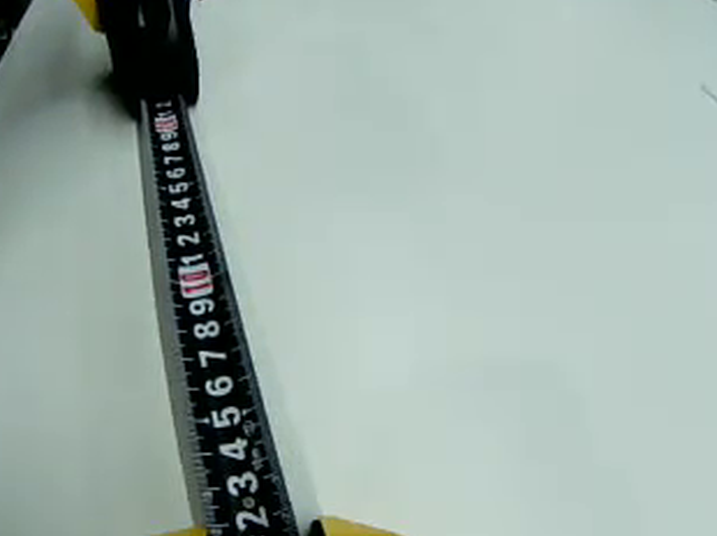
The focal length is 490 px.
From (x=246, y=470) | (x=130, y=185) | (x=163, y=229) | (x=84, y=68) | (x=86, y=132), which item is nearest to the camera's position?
(x=246, y=470)

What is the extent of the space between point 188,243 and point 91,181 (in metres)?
0.077

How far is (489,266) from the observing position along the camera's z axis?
18.7 cm

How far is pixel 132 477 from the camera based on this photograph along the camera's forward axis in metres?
0.125

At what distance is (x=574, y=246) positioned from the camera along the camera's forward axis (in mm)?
199

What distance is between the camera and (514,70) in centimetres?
29.5

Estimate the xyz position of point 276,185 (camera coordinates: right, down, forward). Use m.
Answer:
(-0.035, -0.036, 0.206)

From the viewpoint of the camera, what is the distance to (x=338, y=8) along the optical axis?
340mm

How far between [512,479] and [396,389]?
48mm

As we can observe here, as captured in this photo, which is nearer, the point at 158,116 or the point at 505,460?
the point at 505,460

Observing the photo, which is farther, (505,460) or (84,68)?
(84,68)

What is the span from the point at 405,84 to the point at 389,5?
0.423 feet

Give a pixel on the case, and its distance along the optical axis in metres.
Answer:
(151, 49), 0.210 metres

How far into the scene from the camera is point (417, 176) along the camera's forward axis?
0.217 metres

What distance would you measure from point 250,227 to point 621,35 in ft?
1.359

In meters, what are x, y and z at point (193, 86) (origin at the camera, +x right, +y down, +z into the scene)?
(-0.083, -0.096, 0.232)

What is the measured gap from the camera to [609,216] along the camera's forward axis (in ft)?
0.705

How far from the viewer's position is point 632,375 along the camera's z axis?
162 millimetres

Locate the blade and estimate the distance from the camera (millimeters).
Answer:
(204, 361), 140 millimeters
